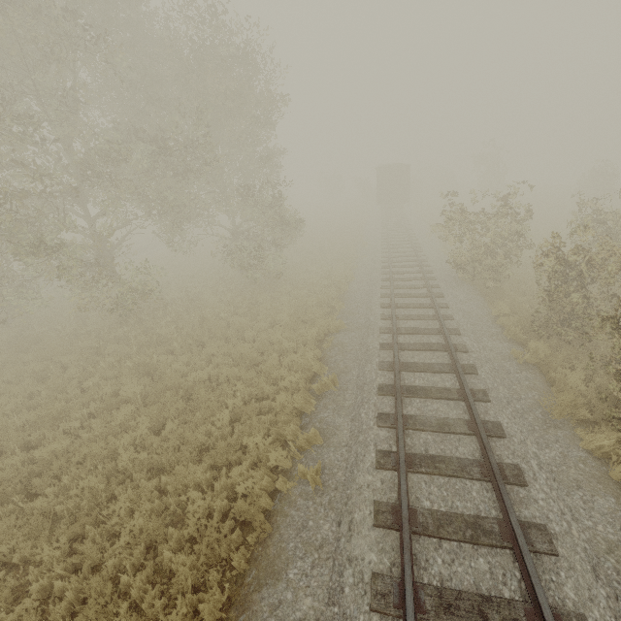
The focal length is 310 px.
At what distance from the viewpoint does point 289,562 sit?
4672 millimetres

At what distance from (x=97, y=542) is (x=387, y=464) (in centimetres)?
528

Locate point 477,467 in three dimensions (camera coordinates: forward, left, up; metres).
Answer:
(5.55, -2.99, -2.80)

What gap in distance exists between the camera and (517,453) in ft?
19.0

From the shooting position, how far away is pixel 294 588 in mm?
4367

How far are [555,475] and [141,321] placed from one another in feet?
49.6

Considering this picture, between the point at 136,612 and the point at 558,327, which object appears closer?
the point at 136,612

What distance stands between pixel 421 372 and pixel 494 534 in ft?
13.3

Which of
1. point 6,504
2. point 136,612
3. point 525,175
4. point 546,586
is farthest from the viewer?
point 525,175

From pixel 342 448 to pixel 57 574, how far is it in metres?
5.22

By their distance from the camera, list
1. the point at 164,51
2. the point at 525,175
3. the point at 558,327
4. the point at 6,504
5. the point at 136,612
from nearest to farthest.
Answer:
the point at 136,612
the point at 6,504
the point at 558,327
the point at 164,51
the point at 525,175

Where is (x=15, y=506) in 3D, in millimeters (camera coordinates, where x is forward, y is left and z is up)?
(6238, 5936, -3928)

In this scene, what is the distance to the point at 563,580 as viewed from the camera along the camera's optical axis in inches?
159

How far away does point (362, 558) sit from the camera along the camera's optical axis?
14.7ft

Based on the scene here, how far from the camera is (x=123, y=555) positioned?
5.29 metres

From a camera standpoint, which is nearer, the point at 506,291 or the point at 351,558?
the point at 351,558

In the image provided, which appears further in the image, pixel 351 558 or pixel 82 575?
pixel 82 575

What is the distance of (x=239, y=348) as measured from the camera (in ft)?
34.4

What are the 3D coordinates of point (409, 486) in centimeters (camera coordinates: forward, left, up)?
(540, -173, -306)

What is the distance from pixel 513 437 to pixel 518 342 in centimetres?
481

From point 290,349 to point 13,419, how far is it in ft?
26.0

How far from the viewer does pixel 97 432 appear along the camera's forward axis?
7895 mm

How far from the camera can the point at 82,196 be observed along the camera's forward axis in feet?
46.3
